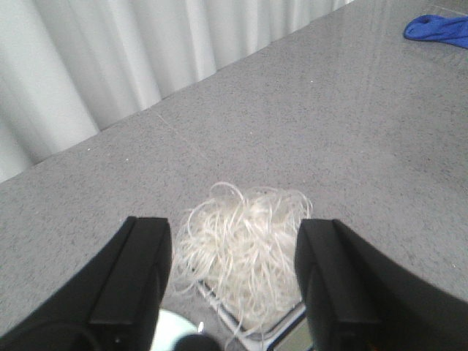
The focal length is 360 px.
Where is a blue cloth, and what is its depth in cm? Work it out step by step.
Position in the image: (439, 31)
Edges: (435, 42), (436, 14)
Size in the image = sqrt((436 - 435)^2 + (42 - 14)^2) = 28 px
Physical size ≈ 6.2 cm
Depth = focal length * physical size / size in the image = 360 * 6.2 / 28 = 79.7 cm
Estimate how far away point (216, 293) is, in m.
0.374
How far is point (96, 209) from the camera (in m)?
0.520
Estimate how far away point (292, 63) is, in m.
0.739
